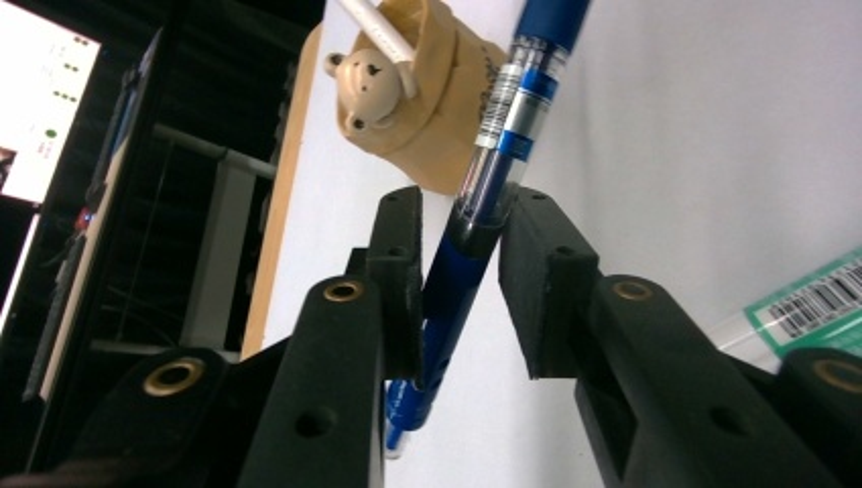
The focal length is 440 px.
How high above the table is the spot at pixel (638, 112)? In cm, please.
0.0
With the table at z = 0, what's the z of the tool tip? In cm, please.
9.1
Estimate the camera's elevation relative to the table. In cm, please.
17.3
